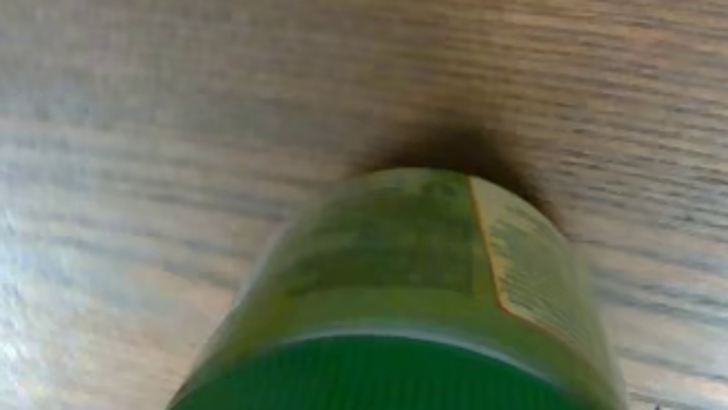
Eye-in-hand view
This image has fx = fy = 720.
Q1. From where this photo was taken, how far away is the point at (408, 197) (millimeters)?
A1. 118

Q2. Point to a green-capped bottle, then give the depth in millimeters. It may not be in the frame, in which case answer 'missing'.
A2. (419, 286), 88mm

